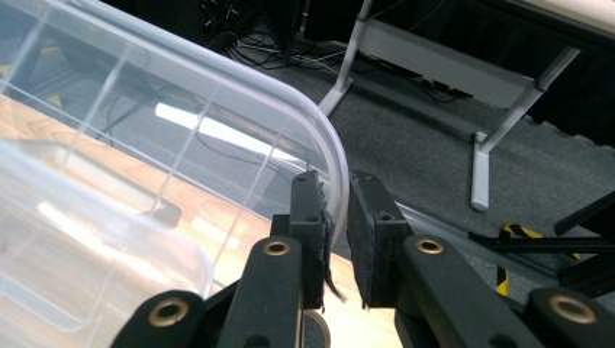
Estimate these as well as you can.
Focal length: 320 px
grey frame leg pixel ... column 482, row 155
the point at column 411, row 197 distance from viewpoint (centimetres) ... 125
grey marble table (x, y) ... not in the image
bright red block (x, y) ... no bright red block in this image
